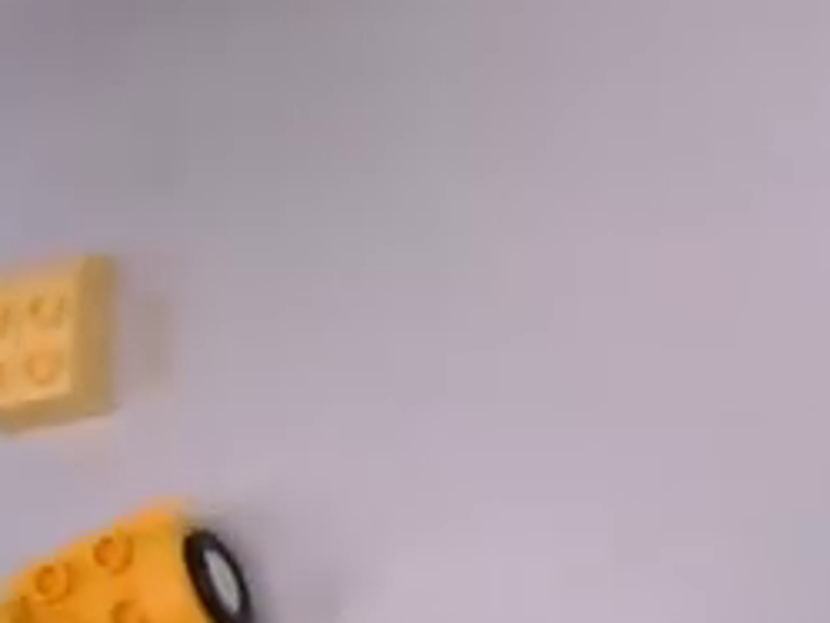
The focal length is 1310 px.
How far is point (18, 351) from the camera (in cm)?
34.4
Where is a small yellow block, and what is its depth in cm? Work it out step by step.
Pixel: (38, 324)
Edges: (38, 268), (38, 424)
Size in pixels = 424 − 268 = 156 px
Real size ≈ 4.2 cm
Distance from the camera = focal length × real size / size in pixels = 1310 × 4.2 / 156 = 35.3 cm
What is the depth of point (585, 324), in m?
0.336
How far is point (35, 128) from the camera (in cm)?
39.6
